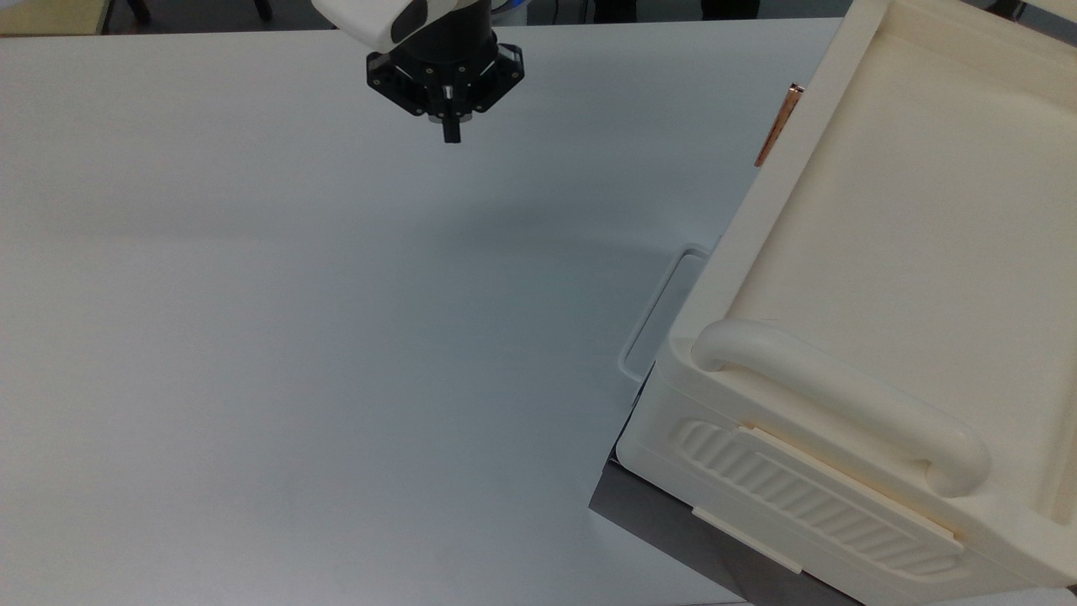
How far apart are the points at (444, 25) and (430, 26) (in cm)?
1.0
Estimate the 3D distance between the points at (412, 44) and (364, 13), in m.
0.08
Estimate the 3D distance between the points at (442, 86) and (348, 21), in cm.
14.0
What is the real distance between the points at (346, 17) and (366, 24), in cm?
1.6
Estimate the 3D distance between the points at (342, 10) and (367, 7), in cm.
1.7
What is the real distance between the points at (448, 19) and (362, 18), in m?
0.07
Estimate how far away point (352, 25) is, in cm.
46.9
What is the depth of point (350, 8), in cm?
46.5
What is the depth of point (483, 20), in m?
0.54
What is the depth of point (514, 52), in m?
0.60
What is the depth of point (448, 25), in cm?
52.3
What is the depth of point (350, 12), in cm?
46.5
